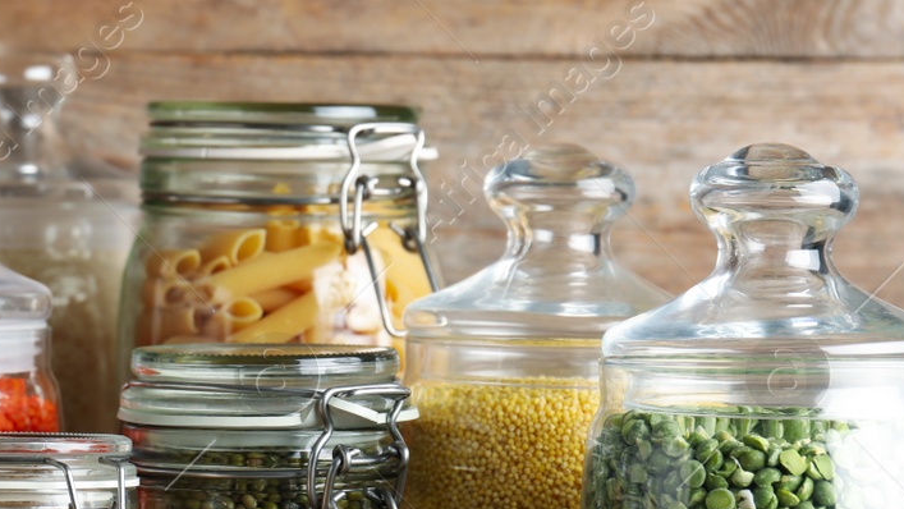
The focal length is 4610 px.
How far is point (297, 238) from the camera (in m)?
1.325
